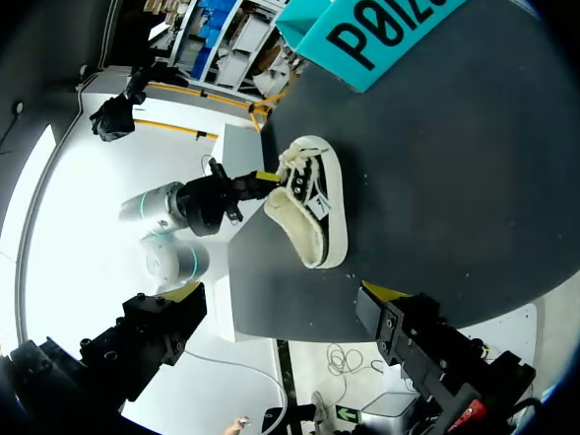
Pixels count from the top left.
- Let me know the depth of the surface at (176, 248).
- 38.7 centimeters
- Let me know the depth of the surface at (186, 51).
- 200.3 centimeters
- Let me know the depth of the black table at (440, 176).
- 20.5 centimeters
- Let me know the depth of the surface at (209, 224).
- 31.1 centimeters
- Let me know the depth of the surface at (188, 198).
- 31.2 centimeters
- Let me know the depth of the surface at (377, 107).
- 29.4 centimeters
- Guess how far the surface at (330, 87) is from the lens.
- 40.4 centimeters
